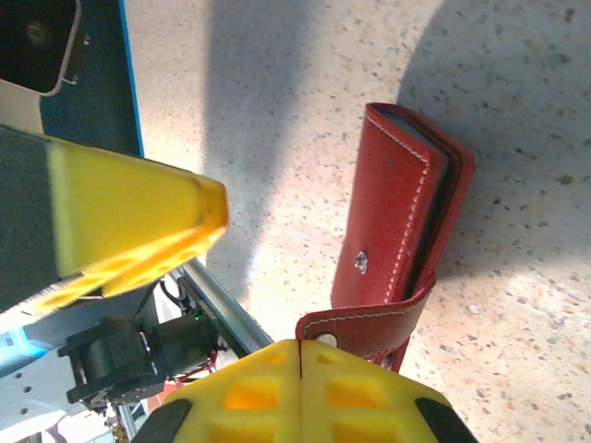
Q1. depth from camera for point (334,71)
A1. About 18.8 centimetres

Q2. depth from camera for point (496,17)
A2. About 12.1 centimetres

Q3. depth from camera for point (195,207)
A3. About 10.4 centimetres

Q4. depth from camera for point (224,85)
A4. About 29.3 centimetres

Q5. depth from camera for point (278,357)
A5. About 8.0 centimetres

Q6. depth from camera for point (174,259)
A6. About 12.9 centimetres

